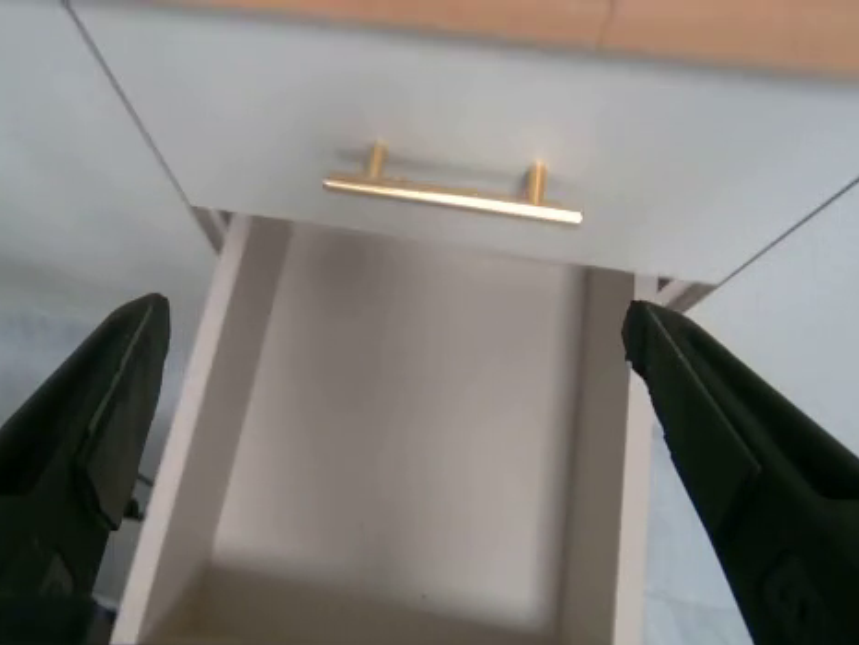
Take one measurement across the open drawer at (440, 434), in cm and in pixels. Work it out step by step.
Physical size ≈ 34.9 cm
Endpoints: (172, 430), (625, 438)
Apparent size = sqrt((625 - 172)^2 + (438 - 430)^2) = 453 px
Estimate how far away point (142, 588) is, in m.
0.428
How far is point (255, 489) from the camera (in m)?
0.574
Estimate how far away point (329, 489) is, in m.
0.577
